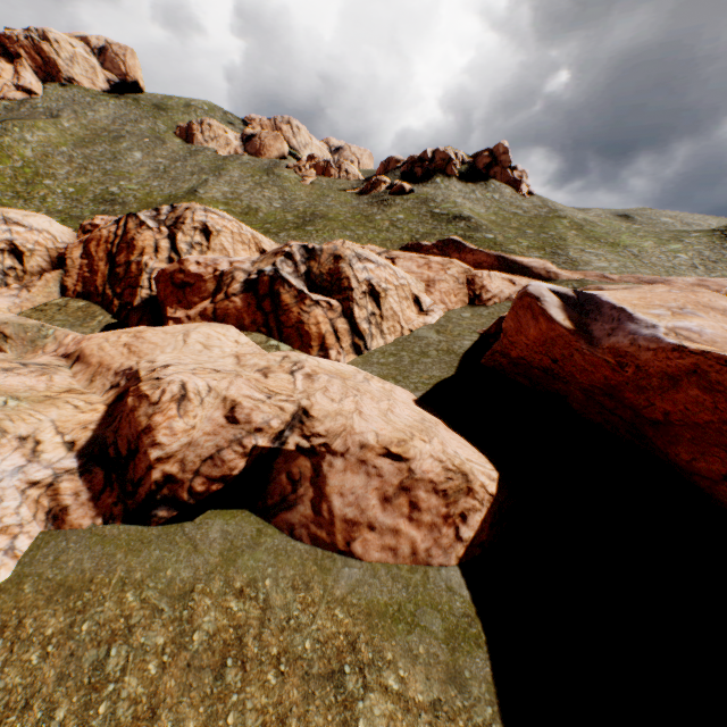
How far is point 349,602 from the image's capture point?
10555mm

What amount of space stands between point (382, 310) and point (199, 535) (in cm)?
1727

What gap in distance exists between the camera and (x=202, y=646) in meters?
9.52

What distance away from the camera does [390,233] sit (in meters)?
49.1

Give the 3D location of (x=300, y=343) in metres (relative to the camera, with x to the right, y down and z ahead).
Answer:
(-3.85, -1.22, 22.22)

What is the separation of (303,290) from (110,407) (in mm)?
12188

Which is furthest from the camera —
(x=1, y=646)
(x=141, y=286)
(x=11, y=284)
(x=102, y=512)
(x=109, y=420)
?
(x=11, y=284)

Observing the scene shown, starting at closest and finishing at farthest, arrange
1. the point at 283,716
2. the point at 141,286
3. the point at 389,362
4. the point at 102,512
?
the point at 283,716 < the point at 102,512 < the point at 389,362 < the point at 141,286

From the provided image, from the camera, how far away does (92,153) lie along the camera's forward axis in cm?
6512

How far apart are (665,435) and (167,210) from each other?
38.8 meters

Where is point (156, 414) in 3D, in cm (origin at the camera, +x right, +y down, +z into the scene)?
(-735, 179, 1288)

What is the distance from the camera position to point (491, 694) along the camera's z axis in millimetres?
8711

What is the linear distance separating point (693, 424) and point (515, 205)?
188ft

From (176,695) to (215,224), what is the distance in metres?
31.6

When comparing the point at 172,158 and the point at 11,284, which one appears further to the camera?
the point at 172,158

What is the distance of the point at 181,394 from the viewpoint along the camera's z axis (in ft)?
43.5

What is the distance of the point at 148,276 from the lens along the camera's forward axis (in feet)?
90.1

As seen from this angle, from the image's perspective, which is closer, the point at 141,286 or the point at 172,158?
the point at 141,286

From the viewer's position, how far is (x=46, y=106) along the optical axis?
76.2 metres

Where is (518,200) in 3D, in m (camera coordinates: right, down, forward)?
(26.54, -27.90, 62.22)

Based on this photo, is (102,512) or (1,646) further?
(102,512)

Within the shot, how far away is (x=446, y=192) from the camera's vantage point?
62.9 metres

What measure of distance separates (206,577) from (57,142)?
83741mm
